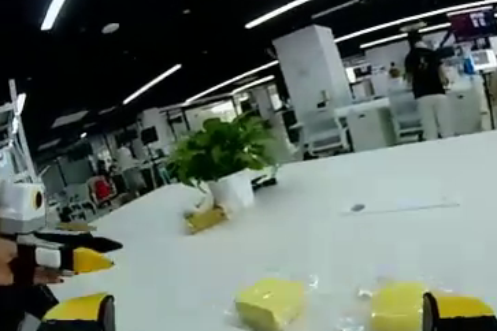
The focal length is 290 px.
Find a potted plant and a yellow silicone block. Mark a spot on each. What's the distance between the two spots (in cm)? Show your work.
Potted plant: at (212, 159), depth: about 87.8 cm
Yellow silicone block: at (267, 307), depth: about 37.5 cm
Offset across the image: about 28.4 cm
Depth offset = 87.8 - 37.5 = 50.3 cm
Straight-line distance = sqrt(offset across the image^2 + depth offset^2) = sqrt(28.4^2 + 50.3^2) = 57.8 cm
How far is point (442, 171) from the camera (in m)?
0.72
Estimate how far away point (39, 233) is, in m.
0.30
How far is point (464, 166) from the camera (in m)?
0.70
